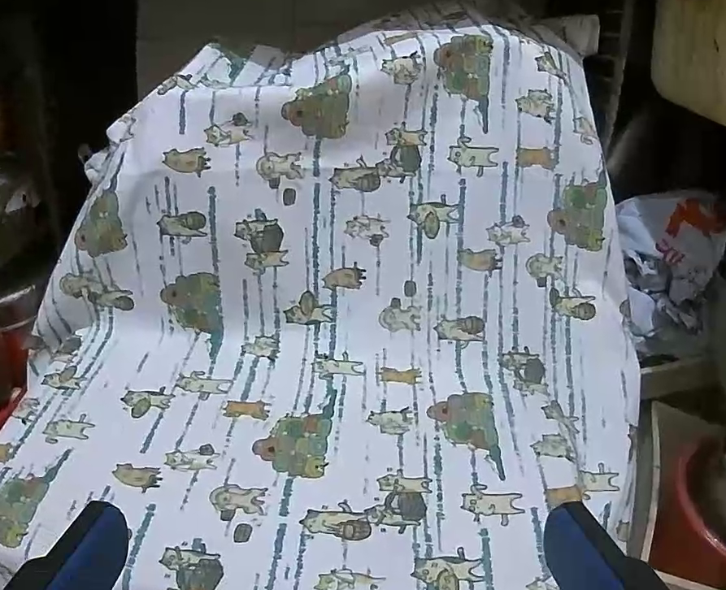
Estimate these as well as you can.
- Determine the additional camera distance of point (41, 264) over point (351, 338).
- Roughly 14.5 cm.
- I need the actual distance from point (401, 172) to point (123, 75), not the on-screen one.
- It comes to 60.1 cm.
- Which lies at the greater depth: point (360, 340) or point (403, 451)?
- That's point (360, 340).
